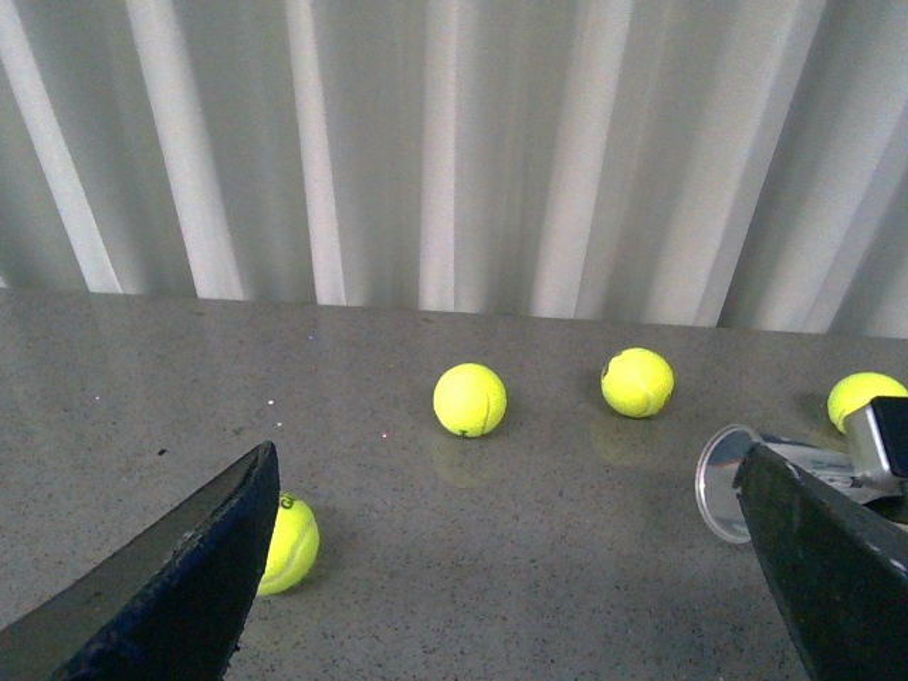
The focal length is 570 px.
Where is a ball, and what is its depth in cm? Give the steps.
Location: (287, 542)
Edge pixels: (283, 590), (304, 502)
Apparent span = √((304 − 283)² + (590 − 502)²) = 90 px
Real span ≈ 5.7 cm
Distance = focal length × real span ÷ apparent span = 570 × 5.7 ÷ 90 = 36.1 cm
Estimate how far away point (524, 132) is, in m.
0.637
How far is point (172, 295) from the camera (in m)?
0.776
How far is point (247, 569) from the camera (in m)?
0.088
